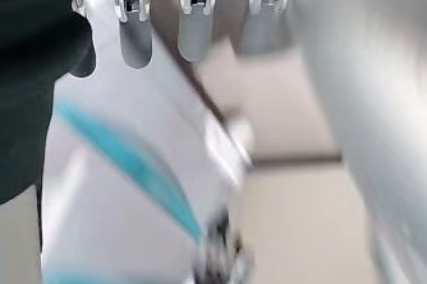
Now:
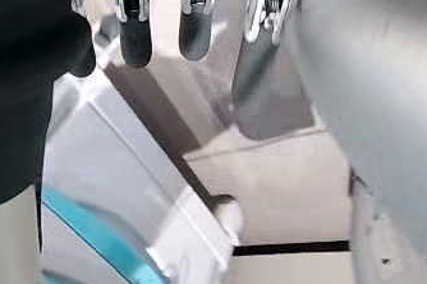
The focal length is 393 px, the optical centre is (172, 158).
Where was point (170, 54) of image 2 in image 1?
out of view
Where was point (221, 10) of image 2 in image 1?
out of view
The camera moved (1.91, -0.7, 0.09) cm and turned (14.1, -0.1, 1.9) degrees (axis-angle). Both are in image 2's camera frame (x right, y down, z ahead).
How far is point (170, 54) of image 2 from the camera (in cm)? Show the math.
Same point in image 1: out of view, so can't triangulate
Estimated depth ≈ 87.3 cm
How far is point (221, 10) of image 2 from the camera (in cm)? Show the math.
Same point in image 1: out of view, so can't triangulate
Estimated depth ≈ 78.3 cm
